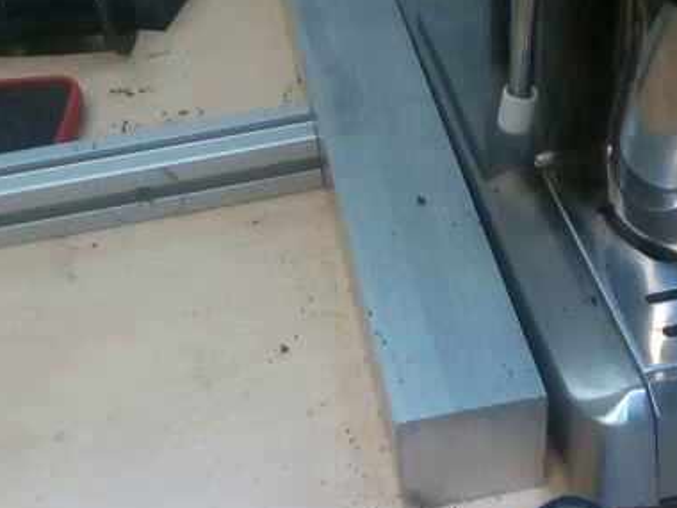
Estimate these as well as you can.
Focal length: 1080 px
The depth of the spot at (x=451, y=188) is 41.7 centimetres.
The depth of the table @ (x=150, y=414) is 41.3 centimetres.
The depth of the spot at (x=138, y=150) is 49.4 centimetres.
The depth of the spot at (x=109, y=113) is 55.6 centimetres.
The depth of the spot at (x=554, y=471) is 36.7 centimetres.
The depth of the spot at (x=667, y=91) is 33.4 centimetres.
